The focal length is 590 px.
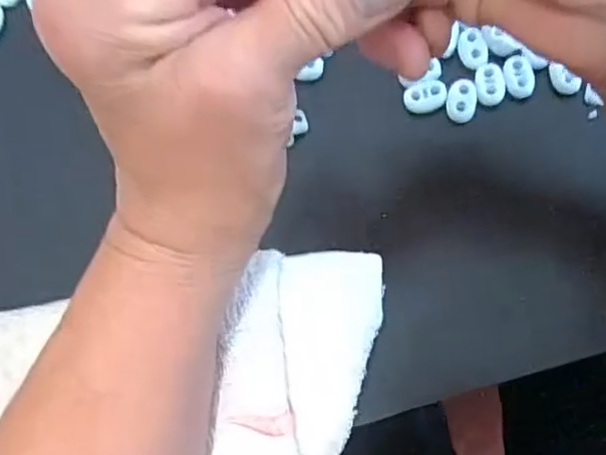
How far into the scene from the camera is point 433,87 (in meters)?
0.303

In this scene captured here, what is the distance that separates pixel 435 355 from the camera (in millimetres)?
272

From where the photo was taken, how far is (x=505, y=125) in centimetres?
29.3

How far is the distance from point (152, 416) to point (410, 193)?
161 millimetres

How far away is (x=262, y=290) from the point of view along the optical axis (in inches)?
10.40

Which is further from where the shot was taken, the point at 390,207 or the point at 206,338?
the point at 390,207

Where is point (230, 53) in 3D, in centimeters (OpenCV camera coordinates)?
(-1.7, -4.5, 16.4)

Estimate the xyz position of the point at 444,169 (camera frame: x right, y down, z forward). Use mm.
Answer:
(74, -30, 299)

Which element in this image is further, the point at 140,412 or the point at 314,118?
the point at 314,118

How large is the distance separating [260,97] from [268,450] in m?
0.151

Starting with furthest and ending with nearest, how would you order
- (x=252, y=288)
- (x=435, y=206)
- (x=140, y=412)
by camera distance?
(x=435, y=206) → (x=252, y=288) → (x=140, y=412)

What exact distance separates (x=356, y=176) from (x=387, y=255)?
0.044 m

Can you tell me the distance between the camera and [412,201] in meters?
0.300

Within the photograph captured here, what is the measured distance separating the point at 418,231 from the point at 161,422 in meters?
0.151

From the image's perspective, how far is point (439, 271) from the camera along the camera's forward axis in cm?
28.8

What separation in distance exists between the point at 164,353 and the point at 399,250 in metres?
0.132

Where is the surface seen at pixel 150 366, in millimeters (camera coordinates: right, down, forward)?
(-48, 46, 208)

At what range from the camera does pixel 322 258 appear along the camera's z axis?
279 millimetres

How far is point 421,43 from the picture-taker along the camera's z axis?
0.660 ft

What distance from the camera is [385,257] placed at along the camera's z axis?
0.296 metres

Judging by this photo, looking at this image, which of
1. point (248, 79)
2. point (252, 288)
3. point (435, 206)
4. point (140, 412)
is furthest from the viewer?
point (435, 206)
